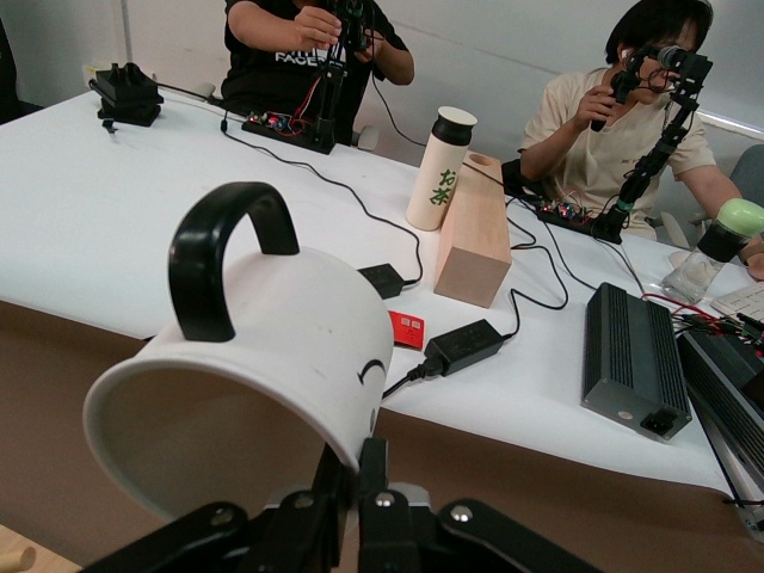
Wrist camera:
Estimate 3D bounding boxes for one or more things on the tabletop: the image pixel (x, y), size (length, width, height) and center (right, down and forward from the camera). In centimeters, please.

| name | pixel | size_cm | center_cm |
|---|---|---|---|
| black power adapter | [456, 350] | [10.9, 4.8, 2.5] | [11.1, 8.4, 62.2] |

